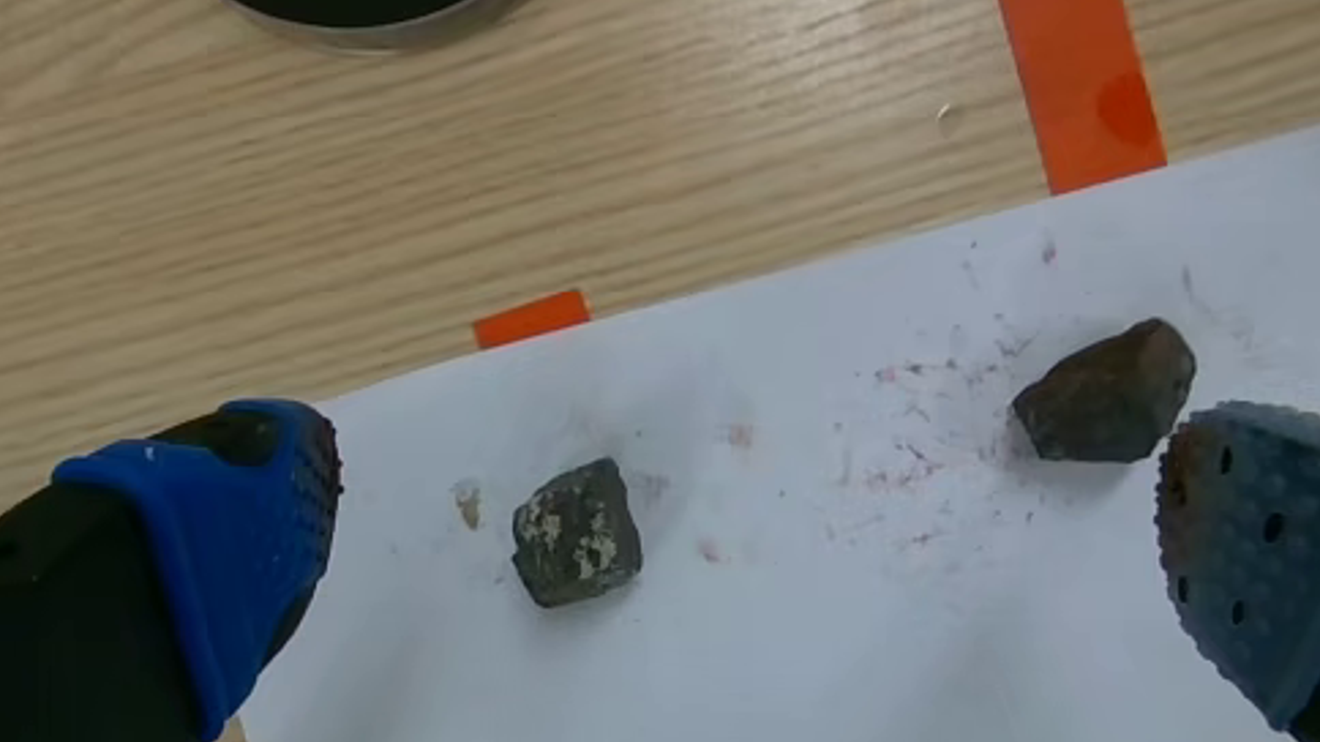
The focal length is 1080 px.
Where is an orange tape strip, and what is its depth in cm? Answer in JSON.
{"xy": [563, 312], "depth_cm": 18.9}
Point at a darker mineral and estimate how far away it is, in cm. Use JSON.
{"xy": [1108, 402], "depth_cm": 16.5}
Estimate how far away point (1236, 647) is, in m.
0.102
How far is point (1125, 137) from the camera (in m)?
0.182
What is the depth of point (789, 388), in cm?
18.6
